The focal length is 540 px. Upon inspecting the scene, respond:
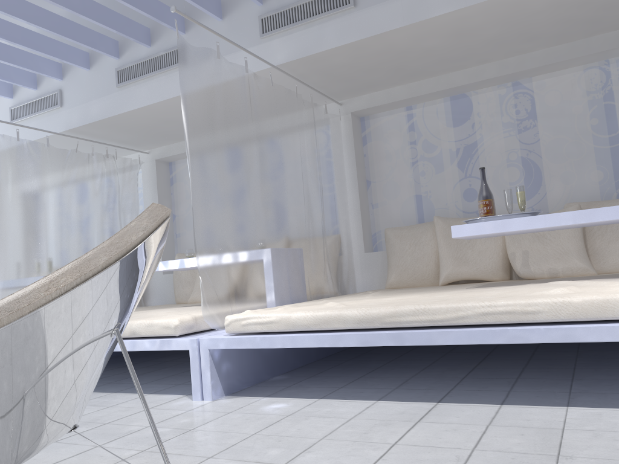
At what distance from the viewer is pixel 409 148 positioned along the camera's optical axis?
444 cm

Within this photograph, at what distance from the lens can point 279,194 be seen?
11.2 feet

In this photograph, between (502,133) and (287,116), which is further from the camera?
(502,133)

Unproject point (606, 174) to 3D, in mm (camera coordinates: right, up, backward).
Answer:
(2078, 405, -3757)

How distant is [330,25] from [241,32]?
708mm

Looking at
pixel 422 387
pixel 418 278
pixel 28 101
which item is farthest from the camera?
pixel 28 101

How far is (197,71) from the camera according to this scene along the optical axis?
283cm

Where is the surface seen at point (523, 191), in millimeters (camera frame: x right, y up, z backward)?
(1131, 213, -2837)

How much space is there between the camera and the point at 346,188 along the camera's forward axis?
441 cm

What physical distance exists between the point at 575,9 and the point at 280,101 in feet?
6.21

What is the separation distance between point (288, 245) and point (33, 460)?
6.32 ft

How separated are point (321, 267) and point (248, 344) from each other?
1440 millimetres

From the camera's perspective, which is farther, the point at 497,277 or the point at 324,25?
the point at 497,277

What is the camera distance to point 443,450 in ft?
5.24

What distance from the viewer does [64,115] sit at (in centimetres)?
467

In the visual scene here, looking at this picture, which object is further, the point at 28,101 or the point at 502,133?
the point at 28,101

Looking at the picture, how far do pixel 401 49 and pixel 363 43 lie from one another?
30 cm

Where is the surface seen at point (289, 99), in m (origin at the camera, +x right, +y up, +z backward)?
(-0.14, 0.92, -3.74)

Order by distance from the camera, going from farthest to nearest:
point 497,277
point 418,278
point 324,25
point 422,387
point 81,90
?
1. point 81,90
2. point 418,278
3. point 497,277
4. point 324,25
5. point 422,387

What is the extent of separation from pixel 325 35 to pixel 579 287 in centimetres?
221

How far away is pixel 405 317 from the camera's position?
2144mm

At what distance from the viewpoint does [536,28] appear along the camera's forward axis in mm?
3438

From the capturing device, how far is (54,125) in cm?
474
